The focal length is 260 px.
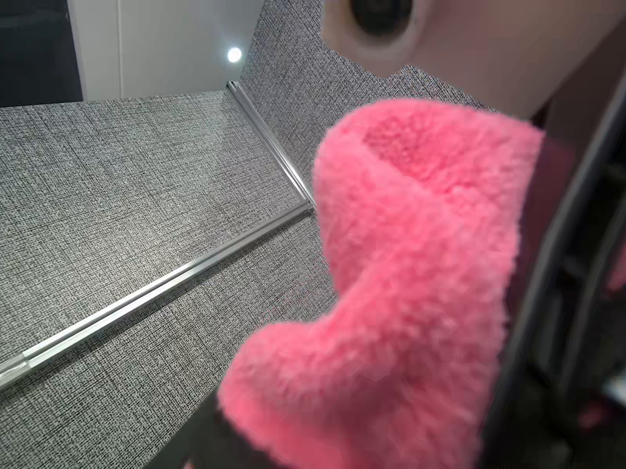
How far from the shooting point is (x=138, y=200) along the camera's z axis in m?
0.635

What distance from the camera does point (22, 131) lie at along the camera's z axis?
1.864ft

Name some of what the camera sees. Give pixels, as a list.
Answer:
- cloth (405,264)

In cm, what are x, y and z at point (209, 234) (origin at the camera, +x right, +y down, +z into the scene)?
(-26.8, 0.2, 69.3)

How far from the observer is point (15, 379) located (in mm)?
402

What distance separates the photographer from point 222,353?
597 millimetres

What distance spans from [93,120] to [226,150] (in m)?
0.313

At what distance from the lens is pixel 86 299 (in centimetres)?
51.4

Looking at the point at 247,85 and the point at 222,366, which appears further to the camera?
the point at 247,85

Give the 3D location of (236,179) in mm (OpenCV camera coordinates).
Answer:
(-230, -153, 804)

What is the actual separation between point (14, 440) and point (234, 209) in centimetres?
55.1

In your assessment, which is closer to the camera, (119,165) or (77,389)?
(77,389)

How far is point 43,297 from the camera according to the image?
0.484 metres

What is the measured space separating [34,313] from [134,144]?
405 millimetres

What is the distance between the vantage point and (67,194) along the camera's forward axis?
0.565 metres

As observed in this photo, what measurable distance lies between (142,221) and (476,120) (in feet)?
2.330

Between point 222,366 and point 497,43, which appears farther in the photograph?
point 222,366

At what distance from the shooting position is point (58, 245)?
1.716 feet
